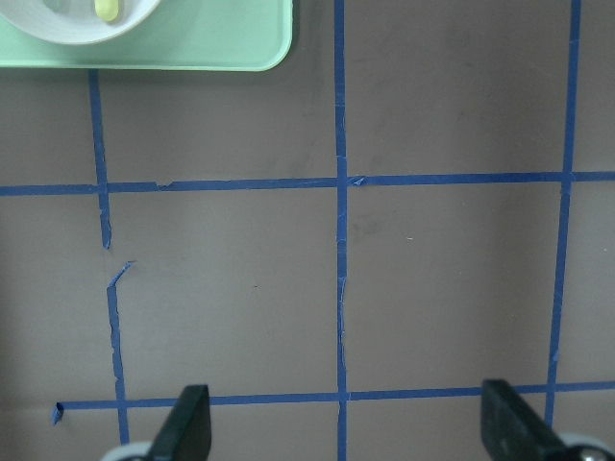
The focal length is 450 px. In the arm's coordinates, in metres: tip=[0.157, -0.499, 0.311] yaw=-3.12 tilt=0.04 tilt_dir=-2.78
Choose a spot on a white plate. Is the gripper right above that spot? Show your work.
White plate: at (59, 21)
Going straight down, the gripper lands at: (312, 259)
Error right in the picture ≈ -0.237 m
Error up in the picture ≈ 0.241 m
Picture right, in the arm's axes = (cos(yaw), sin(yaw)) = (cos(-3.12), sin(-3.12)) = (-1.000, -0.022)
Picture up, in the arm's axes = (-sin(yaw), cos(yaw)) = (0.022, -1.000)
Move = error right × picture right + error up × picture up = -0.237 × (-1.000, -0.022) + 0.241 × (0.022, -1.000) = (0.242, -0.236) m
Target = tip + move = (0.157, -0.499) + (0.242, -0.236) = (0.399, -0.735) m
Length of the move = √(0.242² + (-0.236)²) = 0.338 m
Lined up (within 0.02 m)? 0.338 ≥ 0.02, so no
